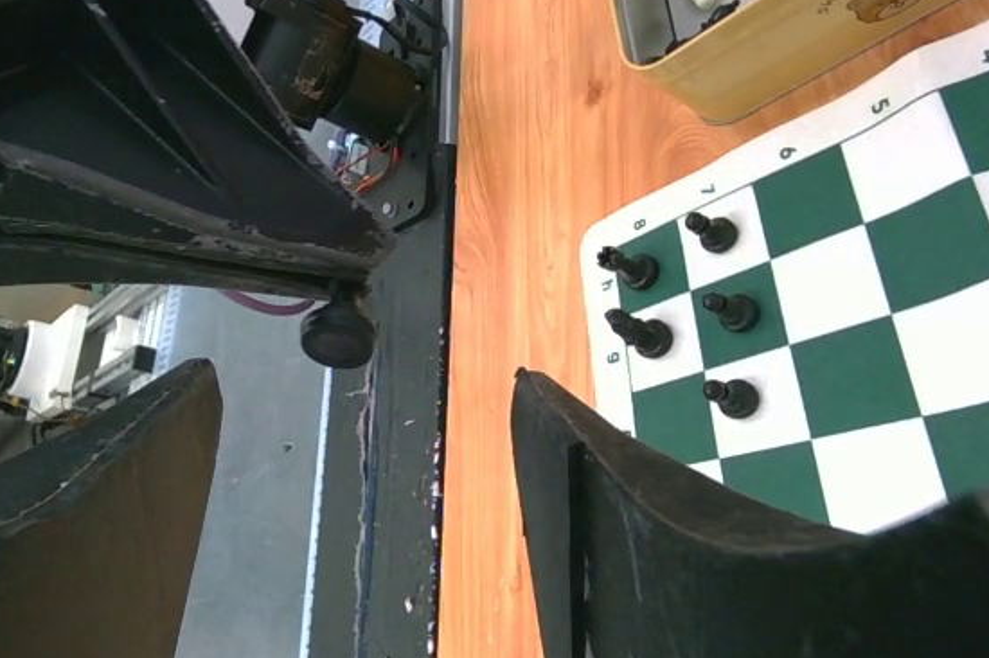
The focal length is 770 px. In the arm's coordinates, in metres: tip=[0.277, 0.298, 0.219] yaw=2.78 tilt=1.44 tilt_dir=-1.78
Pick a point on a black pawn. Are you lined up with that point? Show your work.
Black pawn: pixel (716, 232)
Spot straight below the gripper: (833, 517)
Error right in the picture ≈ -0.014 m
Error up in the picture ≈ 0.120 m
Picture right, in the arm's axes = (cos(yaw), sin(yaw)) = (cos(2.78), sin(2.78)) = (-0.935, 0.354)
Picture up, in the arm's axes = (-sin(yaw), cos(yaw)) = (-0.354, -0.935)
Move = error right × picture right + error up × picture up = -0.014 × (-0.935, 0.354) + 0.120 × (-0.354, -0.935) = (-0.029, -0.117) m
Target = tip + move = (0.277, 0.298) + (-0.029, -0.117) = (0.248, 0.181) m
Length of the move = √((-0.029)² + (-0.117)²) = 0.121 m
Lined up (within 0.02 m)? 0.121 ≥ 0.02, so no
